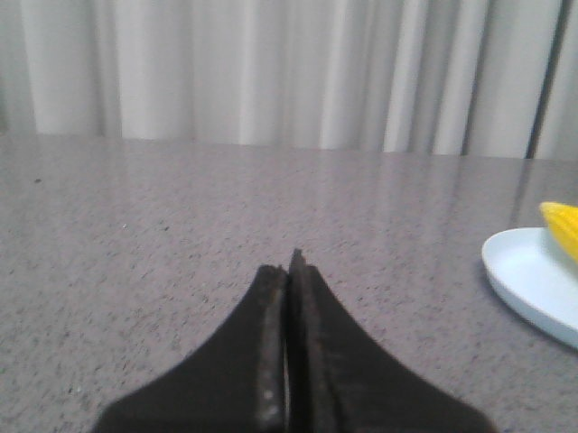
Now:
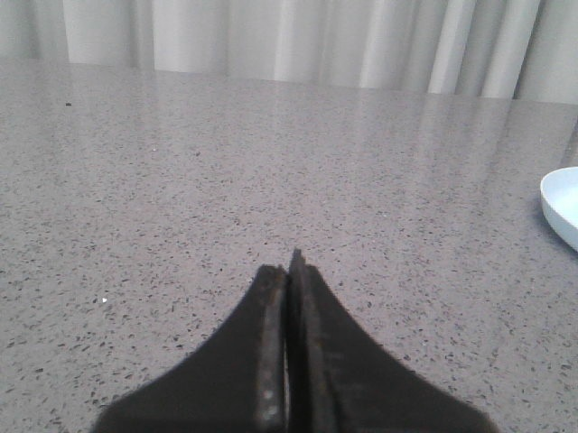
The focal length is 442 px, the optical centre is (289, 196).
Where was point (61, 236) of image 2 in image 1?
[35, 328]
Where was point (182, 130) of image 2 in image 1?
[151, 203]
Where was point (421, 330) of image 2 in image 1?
hidden
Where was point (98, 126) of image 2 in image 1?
[68, 203]
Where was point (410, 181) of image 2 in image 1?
[368, 247]
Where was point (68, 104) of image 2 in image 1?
[37, 180]
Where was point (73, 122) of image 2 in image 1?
[43, 200]
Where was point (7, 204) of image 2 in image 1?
out of view
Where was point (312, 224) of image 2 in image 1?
hidden
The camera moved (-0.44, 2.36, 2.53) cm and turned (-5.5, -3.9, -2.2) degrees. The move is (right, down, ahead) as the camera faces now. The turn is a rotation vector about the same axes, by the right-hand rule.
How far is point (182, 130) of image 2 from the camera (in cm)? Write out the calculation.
Match in image 1: (151, 203)
Lens distortion: small
Corrected for the turn = (151, 203) rotated by (5.5, 3.9, 2.2) degrees = (184, 156)
Disparity in y = 156 - 130 = 26 px
Pixels from centre = 156 - 196 = -40 px
Depth = (focal length * move down - pixels from centre * move ahead) / disparity = (442 * 2.36 - (-40) * 2.53) / 26 = (1043.12 - (-101.2)) / 26 = 1144.32 / 26 = 44.0 cm
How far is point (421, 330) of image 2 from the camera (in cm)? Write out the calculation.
Match in image 1: hidden, so can't triangulate
Depth by eye ~ 21.3 cm
